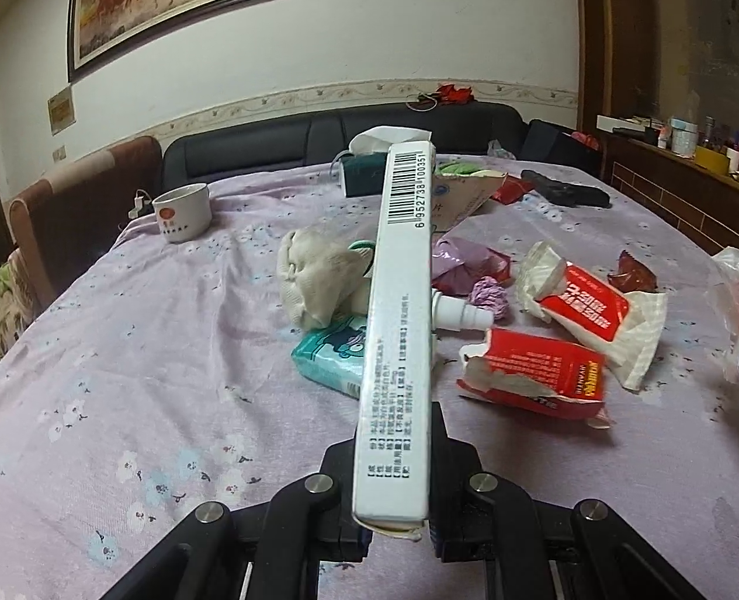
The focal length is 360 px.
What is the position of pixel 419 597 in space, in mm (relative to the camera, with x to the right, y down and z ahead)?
(16, 114, 102)

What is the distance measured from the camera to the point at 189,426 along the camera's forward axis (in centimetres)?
18.2

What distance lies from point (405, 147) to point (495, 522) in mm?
112

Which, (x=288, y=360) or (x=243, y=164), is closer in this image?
(x=288, y=360)

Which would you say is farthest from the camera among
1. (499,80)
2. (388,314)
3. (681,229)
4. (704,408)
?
(499,80)

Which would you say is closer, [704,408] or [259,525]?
[259,525]

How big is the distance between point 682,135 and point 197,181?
6.437ft

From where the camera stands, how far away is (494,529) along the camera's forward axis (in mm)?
57

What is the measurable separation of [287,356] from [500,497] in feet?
0.613

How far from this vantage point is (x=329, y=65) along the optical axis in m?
1.508

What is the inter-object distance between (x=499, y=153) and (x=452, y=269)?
1.293m

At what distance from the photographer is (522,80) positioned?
145.5cm

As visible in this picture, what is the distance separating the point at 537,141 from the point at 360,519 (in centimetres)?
151.4

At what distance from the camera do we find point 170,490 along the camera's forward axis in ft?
0.478

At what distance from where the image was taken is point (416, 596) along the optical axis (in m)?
0.102

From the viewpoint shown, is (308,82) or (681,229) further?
(308,82)

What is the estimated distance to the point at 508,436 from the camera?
0.543ft

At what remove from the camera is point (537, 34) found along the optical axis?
51.40 inches

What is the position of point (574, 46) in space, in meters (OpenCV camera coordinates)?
(1.021, -1.358, 1.300)

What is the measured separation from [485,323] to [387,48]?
175.1cm

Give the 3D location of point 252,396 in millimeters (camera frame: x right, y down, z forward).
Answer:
(-71, 56, 202)

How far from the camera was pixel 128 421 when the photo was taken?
185 mm

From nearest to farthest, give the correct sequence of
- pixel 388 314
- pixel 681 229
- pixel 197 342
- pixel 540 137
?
pixel 388 314
pixel 197 342
pixel 681 229
pixel 540 137
